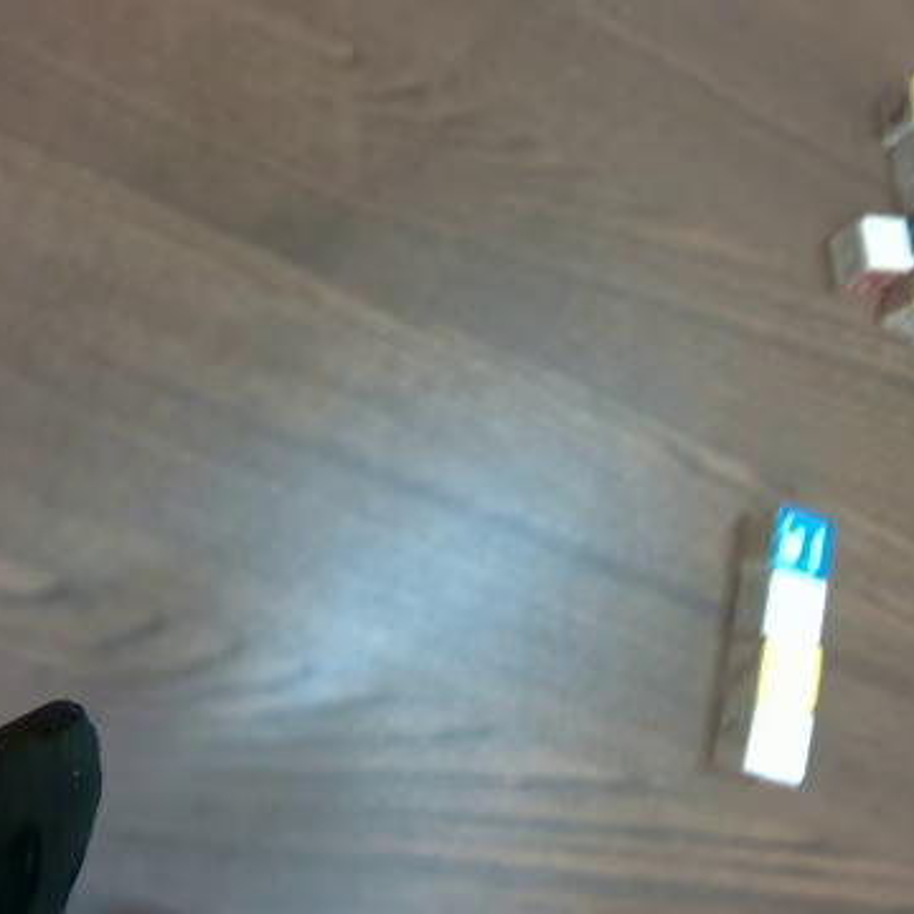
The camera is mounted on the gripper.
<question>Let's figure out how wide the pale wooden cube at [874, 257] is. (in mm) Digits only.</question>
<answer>42</answer>
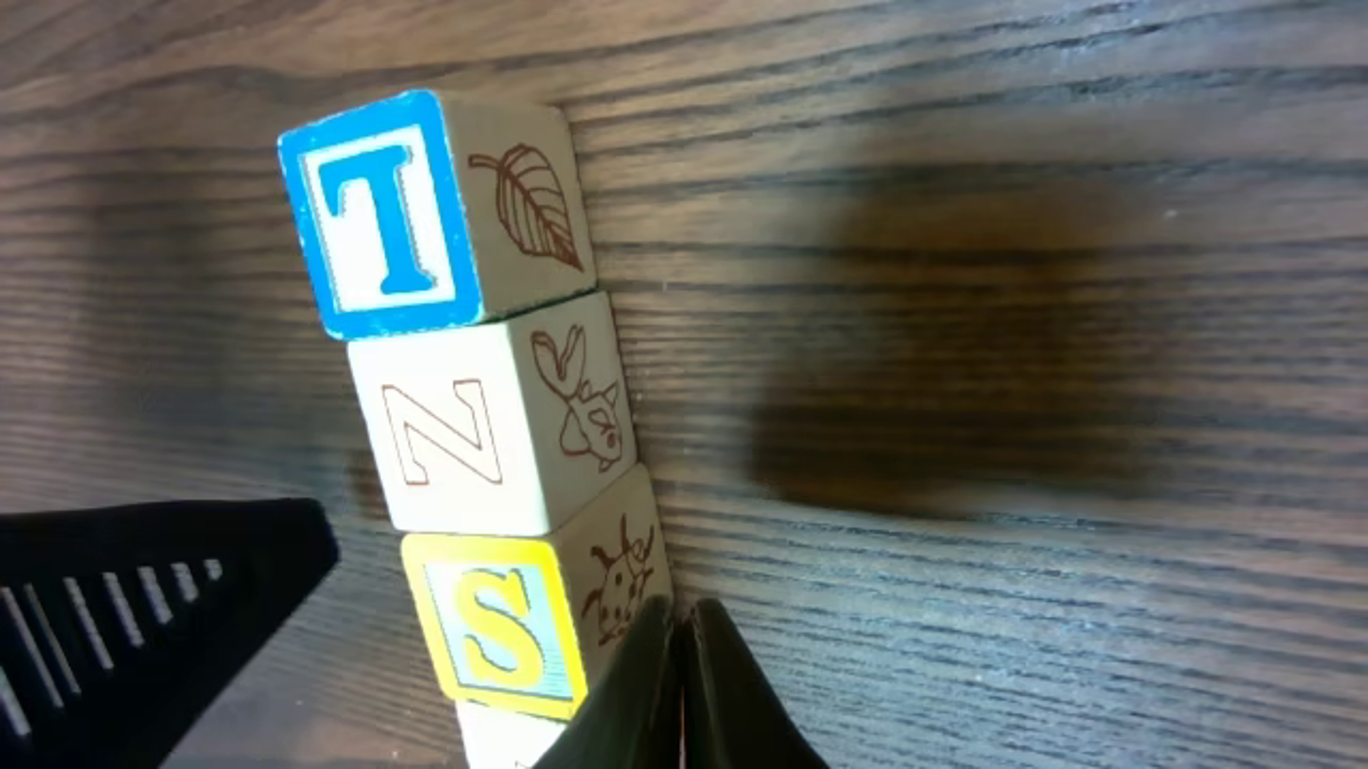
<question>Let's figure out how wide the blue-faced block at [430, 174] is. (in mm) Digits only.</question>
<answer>41</answer>
